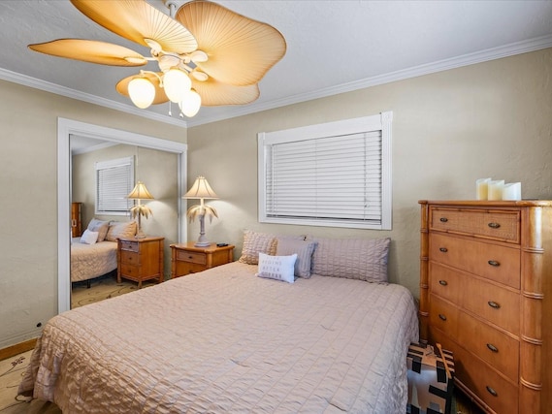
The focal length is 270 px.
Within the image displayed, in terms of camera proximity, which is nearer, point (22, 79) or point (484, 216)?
point (484, 216)

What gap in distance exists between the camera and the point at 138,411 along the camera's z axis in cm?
96

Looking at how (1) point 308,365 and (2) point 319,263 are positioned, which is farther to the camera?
(2) point 319,263

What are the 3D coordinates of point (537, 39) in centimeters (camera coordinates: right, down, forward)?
(183, -117, 196)

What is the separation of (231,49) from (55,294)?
2831mm

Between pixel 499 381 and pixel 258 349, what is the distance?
1329mm

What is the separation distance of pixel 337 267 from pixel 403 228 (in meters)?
0.69

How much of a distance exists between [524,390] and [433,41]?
7.11ft

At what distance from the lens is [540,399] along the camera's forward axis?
1315 mm

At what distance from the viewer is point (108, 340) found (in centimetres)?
125

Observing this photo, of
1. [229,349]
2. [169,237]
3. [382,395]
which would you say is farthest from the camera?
[169,237]

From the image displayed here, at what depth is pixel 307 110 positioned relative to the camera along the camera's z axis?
2.90 meters

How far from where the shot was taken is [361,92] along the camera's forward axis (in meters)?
2.61

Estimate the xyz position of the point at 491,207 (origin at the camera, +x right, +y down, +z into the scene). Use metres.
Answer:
(1.20, 0.00, 1.55)

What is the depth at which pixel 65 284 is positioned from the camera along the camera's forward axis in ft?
8.41

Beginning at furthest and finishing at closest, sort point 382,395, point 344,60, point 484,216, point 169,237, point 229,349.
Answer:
1. point 169,237
2. point 344,60
3. point 484,216
4. point 229,349
5. point 382,395

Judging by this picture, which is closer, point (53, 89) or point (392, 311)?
point (392, 311)

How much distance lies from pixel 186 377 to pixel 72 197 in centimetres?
267

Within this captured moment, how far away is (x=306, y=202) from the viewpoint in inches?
116

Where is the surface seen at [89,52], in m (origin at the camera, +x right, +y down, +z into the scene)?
(-0.88, -0.73, 1.22)

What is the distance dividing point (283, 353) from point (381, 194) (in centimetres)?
180

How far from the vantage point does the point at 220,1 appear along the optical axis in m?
1.49

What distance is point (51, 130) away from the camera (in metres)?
2.48
